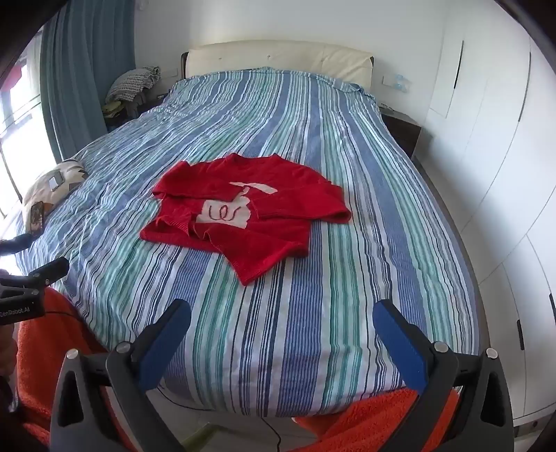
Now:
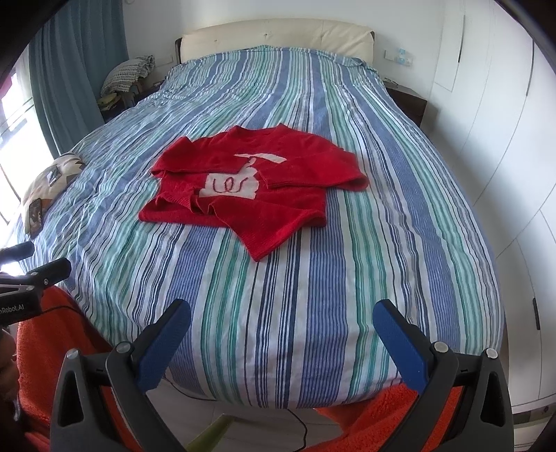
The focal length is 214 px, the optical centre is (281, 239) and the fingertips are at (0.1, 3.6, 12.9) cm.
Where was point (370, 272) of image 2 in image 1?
[344, 299]
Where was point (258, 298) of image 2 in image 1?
[244, 317]
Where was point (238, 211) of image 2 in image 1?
[231, 240]
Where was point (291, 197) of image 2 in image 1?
[279, 228]
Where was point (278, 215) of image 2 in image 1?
[266, 245]
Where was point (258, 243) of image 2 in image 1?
[246, 269]
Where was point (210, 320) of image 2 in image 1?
[202, 333]
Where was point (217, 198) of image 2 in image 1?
[212, 226]
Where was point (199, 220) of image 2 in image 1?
[195, 245]
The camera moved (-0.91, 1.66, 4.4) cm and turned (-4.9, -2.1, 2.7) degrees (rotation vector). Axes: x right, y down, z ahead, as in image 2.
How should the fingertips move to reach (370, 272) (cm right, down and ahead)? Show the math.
Match in image 1: (344, 299)
Lens distortion: too large to triangulate
Depth ≈ 29.6 cm
Right of the camera ≈ 13.2 cm
Down from the camera ≈ 4.9 cm
From the fingertips = (right, down, depth) − fingertips = (13.2, 4.9, 29.6) − (0.1, 3.6, 12.9) = (13.1, 1.3, 16.7) cm
Between the fingers? no
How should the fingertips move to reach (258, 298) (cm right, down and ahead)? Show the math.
Match in image 1: (244, 317)
Lens distortion: small
Corrected for the turn = (244, 317) rotated by (4.9, 2.1, -2.7) degrees = (256, 298)
Parallax in x = 256 − 258 = -2 px, too small to triangulate
Depth ≈ 27.4 cm
Right of the camera ≈ -3.0 cm
Down from the camera ≈ 7.8 cm
From the fingertips = (right, down, depth) − fingertips = (-3.0, 7.8, 27.4) − (0.1, 3.6, 12.9) = (-3.1, 4.2, 14.5) cm
Between the fingers? no
